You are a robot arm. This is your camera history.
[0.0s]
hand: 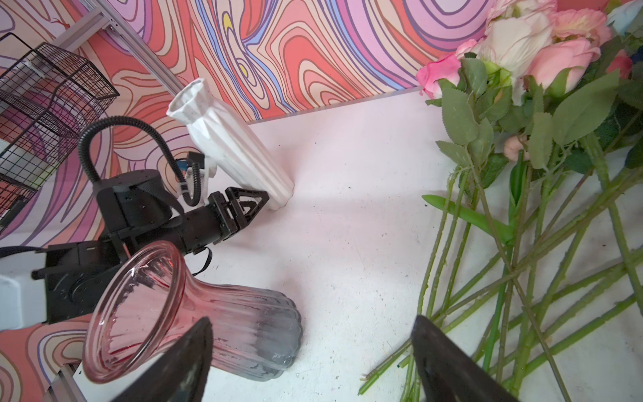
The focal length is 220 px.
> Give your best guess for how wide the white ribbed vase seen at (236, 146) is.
7.5 cm
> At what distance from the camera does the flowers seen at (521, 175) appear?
26.6 cm
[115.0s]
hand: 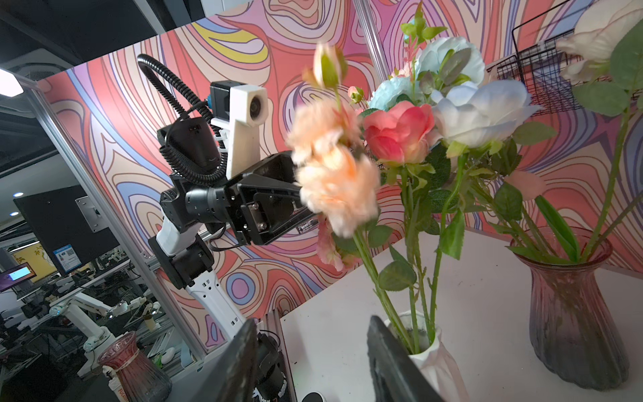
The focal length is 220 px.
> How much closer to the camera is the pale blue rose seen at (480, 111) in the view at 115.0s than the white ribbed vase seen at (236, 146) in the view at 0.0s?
17.8 cm
